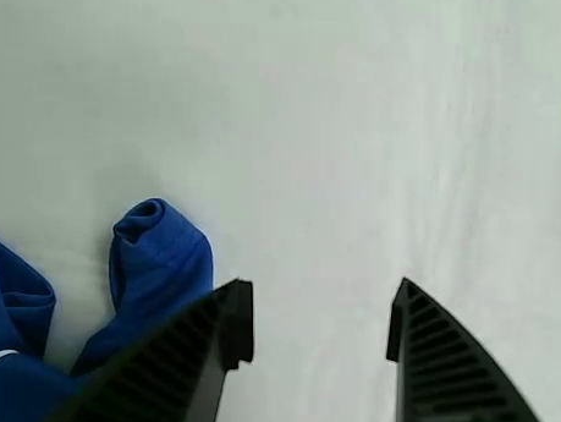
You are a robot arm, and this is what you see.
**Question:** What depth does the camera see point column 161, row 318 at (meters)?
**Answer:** About 0.214 m.

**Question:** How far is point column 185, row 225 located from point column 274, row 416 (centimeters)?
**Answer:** About 9.2 cm.

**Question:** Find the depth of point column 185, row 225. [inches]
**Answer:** It's 8.3 in away.

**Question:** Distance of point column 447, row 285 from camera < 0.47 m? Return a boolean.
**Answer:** true

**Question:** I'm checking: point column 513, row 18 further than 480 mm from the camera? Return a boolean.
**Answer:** false

